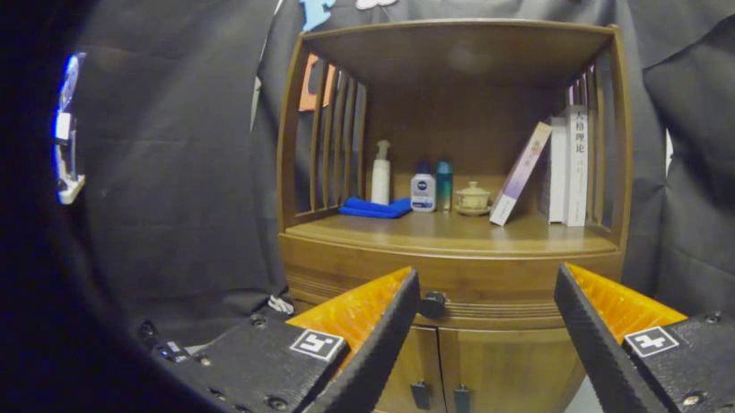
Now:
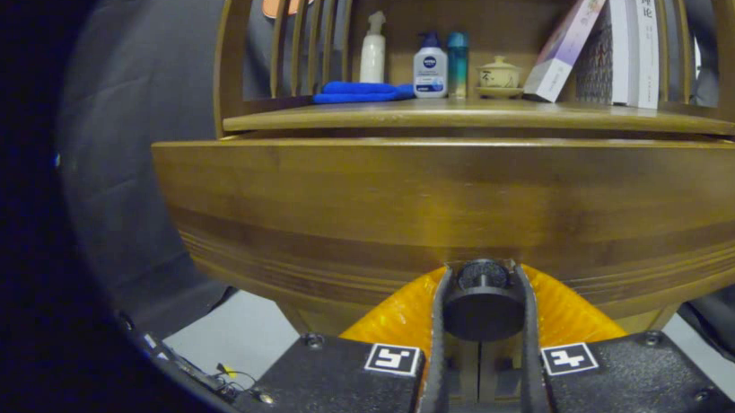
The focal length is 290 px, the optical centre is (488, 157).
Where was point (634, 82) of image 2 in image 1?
[566, 206]
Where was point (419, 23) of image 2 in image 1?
[417, 143]
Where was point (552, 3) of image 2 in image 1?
[517, 129]
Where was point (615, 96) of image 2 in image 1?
[552, 218]
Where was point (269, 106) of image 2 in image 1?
[311, 218]
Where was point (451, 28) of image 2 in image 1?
[439, 156]
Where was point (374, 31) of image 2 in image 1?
[381, 156]
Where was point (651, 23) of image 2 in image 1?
[582, 157]
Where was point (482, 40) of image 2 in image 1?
[464, 163]
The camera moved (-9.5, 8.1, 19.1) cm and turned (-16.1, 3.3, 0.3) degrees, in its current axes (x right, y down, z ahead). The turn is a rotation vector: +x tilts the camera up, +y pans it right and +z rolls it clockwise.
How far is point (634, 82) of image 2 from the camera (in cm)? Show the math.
In image 1: (566, 206)
Lens distortion: too large to triangulate
Depth by eye ≈ 37.9 cm
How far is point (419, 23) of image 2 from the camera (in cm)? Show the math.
In image 1: (417, 143)
Lens distortion: too large to triangulate
Depth by eye ≈ 50.7 cm
